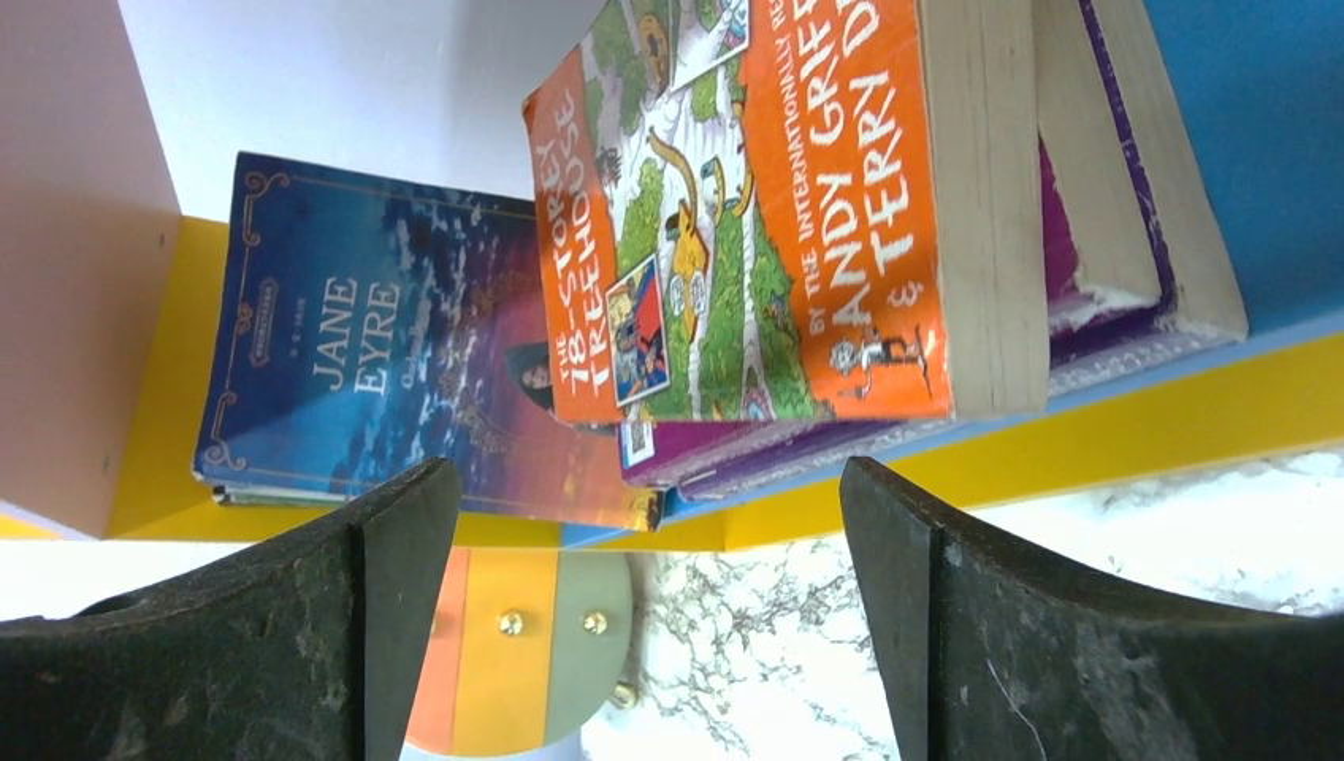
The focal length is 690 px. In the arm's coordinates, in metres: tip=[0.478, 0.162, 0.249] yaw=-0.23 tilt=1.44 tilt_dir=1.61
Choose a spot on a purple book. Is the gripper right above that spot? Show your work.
Purple book: pixel (1122, 341)
Spot straight below the gripper: (1231, 541)
Error right in the image ≈ 0.069 m, after correcting for the viewing angle (in raw pixels, the point is left of the landing spot)
Error up in the image ≈ 0.014 m
Image right, in the arm's axes = (cos(yaw), sin(yaw)) = (cos(-0.23), sin(-0.23)) = (0.974, -0.228)
Image up, in the arm's axes = (-sin(yaw), cos(yaw)) = (0.228, 0.974)
Move = error right × image right + error up × image up = 0.069 × (0.974, -0.228) + 0.014 × (0.228, 0.974) = (0.070, -0.002) m
New position = tip + move = (0.478, 0.162) + (0.070, -0.002) = (0.548, 0.160) m
Distance to move = √(0.070² + (-0.002)²) = 0.070 m
Lined up (within 0.02 m)? 0.070 ≥ 0.02, so no
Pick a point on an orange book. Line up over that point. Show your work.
Orange book: pixel (786, 159)
Spot straight below the gripper: (1231, 541)
Error right in the image ≈ 0.044 m, after correcting for the viewing angle (in raw pixels, the point is left of the landing spot)
Error up in the image ≈ 0.054 m
Image right, in the arm's axes = (cos(yaw), sin(yaw)) = (cos(-0.23), sin(-0.23)) = (0.974, -0.228)
Image up, in the arm's axes = (-sin(yaw), cos(yaw)) = (0.228, 0.974)
Move = error right × image right + error up × image up = 0.044 × (0.974, -0.228) + 0.054 × (0.228, 0.974) = (0.055, 0.043) m
New position = tip + move = (0.478, 0.162) + (0.055, 0.043) = (0.533, 0.205) m
Distance to move = √(0.055² + 0.043²) = 0.070 m
Lined up already (within 0.02 m)? 0.070 ≥ 0.02, so no
